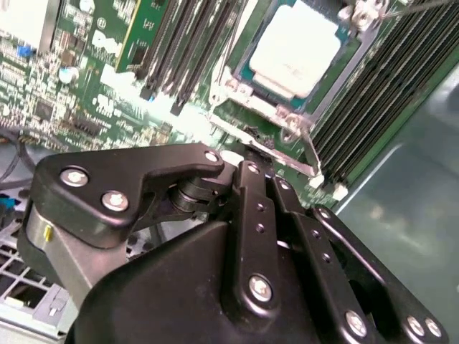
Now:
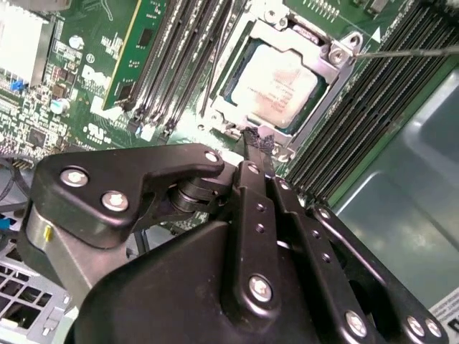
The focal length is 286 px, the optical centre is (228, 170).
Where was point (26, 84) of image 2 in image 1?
[34, 51]
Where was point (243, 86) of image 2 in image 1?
[261, 52]
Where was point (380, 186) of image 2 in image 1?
[404, 159]
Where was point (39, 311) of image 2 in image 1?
[45, 291]
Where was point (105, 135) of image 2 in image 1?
[115, 107]
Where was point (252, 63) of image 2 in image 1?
[271, 26]
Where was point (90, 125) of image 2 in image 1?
[99, 96]
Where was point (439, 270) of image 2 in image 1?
out of view
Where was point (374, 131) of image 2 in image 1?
[397, 101]
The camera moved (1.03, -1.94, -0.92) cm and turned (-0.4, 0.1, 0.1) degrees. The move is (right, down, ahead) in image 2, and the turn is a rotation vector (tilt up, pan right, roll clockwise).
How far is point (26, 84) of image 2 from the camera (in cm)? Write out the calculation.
Same point in image 1: (34, 51)
Lens distortion: small
With the camera's turn undone = (34, 51) rotated by (0.4, -0.1, -0.1) degrees = (32, 49)
Disparity in y = 49 - 84 = -35 px
Pixels from centre = 49 - 170 = -121 px
Depth = (focal length × move down - pixels from centre × move ahead) / disparity = (286 × (-1.94) - (-121) × (-0.92)) / (-35) = (-554.84 - 111.32) / (-35) = -666.16 / (-35) = 19.0 cm
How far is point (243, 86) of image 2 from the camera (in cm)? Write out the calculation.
Same point in image 1: (261, 52)
Lens distortion: small
With the camera's turn undone = (261, 52) rotated by (0.4, -0.1, -0.1) degrees = (260, 50)
Disparity in y = 50 - 86 = -36 px
Pixels from centre = 50 - 170 = -120 px
Depth = (focal length × move down - pixels from centre × move ahead) / disparity = (286 × (-1.94) - (-120) × (-0.92)) / (-36) = (-554.84 - 110.4) / (-36) = -665.24 / (-36) = 18.5 cm
